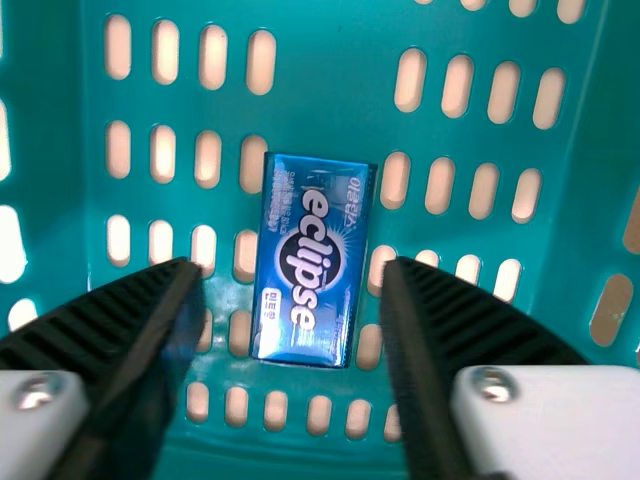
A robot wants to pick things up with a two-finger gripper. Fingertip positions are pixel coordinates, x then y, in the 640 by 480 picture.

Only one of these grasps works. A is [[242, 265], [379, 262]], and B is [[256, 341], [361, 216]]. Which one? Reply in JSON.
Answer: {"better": "A", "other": "finger_hits_object"}

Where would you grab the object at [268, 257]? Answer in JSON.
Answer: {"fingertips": [[232, 247], [387, 266]]}

